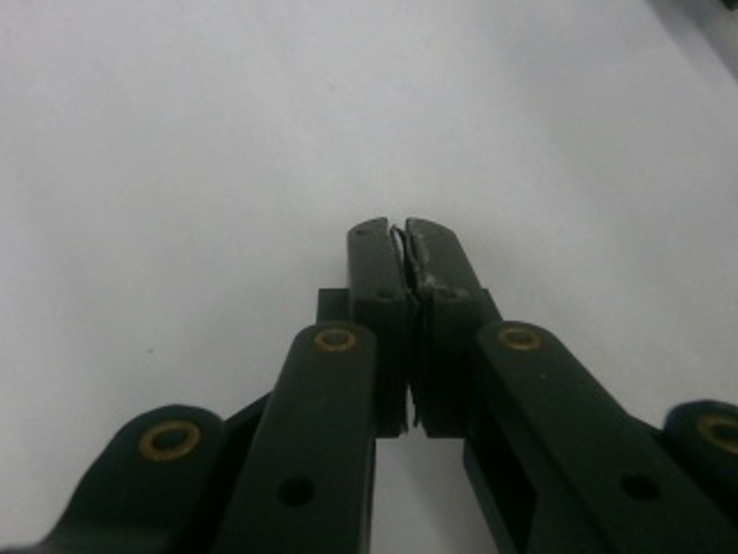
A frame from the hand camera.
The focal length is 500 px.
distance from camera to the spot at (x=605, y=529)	1.8 in.
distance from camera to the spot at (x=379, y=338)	3.2 in.
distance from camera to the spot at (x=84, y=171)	4.9 in.
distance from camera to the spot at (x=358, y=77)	4.8 in.
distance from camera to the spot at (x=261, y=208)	4.7 in.
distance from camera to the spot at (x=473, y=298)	3.2 in.
